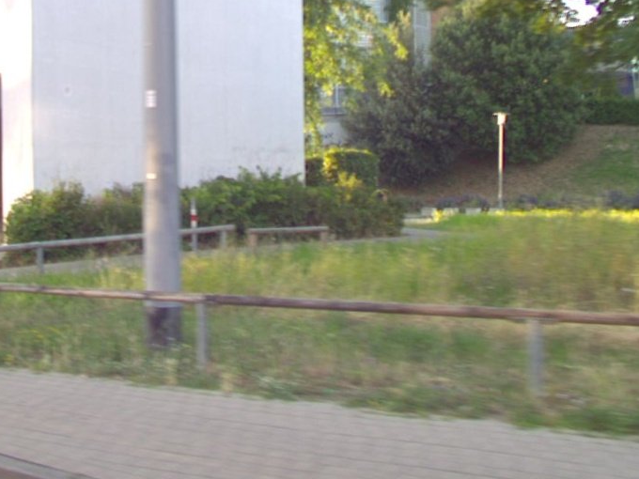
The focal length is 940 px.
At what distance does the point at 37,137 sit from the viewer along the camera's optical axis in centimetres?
1742

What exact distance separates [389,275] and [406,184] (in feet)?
137

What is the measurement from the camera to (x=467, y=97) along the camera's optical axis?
50.6m

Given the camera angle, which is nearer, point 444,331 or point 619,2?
point 444,331

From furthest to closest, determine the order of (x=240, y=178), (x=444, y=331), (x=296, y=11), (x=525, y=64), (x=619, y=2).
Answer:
(x=525, y=64)
(x=296, y=11)
(x=240, y=178)
(x=619, y=2)
(x=444, y=331)

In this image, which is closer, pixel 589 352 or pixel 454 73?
pixel 589 352

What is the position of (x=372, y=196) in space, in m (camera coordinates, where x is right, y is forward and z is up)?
(1.29, 24.74, 1.09)

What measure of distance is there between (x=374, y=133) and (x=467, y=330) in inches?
1708

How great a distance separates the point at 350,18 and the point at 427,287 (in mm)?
20800

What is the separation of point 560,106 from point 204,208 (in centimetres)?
3642

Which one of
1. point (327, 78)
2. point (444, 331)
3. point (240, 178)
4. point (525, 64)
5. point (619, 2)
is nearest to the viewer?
point (444, 331)

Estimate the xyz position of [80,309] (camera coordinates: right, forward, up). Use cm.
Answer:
(-257, 988, -74)

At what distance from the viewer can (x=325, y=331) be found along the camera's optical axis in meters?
9.14

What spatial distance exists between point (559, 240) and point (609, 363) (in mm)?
4120

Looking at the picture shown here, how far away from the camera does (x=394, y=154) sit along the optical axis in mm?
51446

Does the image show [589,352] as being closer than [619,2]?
Yes

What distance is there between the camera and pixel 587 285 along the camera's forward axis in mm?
10263

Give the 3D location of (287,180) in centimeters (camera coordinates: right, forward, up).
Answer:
(-76, 2132, 129)

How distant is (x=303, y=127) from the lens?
2549cm

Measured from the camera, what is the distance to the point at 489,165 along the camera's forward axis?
53044mm

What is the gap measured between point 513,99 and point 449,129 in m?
3.64

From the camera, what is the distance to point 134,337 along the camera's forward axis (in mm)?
8782

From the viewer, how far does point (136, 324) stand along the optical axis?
8.98 metres
